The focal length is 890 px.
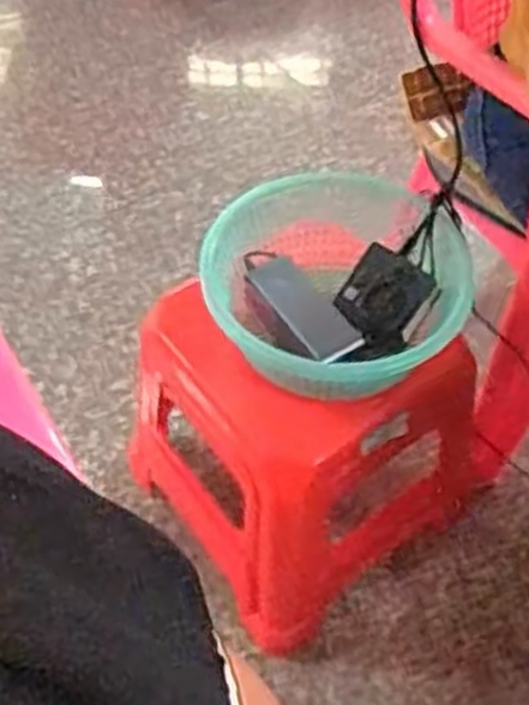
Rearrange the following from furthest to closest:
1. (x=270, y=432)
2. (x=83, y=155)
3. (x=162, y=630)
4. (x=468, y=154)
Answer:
1. (x=83, y=155)
2. (x=468, y=154)
3. (x=270, y=432)
4. (x=162, y=630)

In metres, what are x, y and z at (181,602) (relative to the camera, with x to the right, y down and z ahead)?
(-0.026, 0.077, 0.292)

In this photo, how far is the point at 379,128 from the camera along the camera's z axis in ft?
5.09

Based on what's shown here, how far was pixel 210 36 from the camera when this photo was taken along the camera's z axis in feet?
5.59

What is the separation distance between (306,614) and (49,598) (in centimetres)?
71.4

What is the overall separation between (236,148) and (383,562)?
748 millimetres

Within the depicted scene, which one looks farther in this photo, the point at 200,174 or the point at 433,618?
the point at 200,174

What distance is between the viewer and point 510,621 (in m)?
1.00

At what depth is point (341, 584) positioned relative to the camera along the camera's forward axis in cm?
97.1

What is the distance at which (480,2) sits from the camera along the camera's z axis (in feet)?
3.13

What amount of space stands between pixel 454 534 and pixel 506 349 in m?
0.23

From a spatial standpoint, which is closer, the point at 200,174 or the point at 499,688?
the point at 499,688

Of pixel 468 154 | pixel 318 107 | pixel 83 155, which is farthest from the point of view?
pixel 318 107

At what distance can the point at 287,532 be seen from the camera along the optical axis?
2.768 ft

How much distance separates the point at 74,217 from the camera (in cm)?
138.1

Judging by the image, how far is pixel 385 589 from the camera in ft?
3.32

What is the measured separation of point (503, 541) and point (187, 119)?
90.4 centimetres

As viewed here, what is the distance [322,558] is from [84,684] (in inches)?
24.26

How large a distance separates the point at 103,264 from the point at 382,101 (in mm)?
621

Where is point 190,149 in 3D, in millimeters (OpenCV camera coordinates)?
(-126, -345, 1488)

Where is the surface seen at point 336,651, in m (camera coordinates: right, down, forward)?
(0.075, 0.308, 0.975)

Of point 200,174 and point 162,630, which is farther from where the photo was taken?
point 200,174

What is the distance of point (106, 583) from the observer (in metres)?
0.28
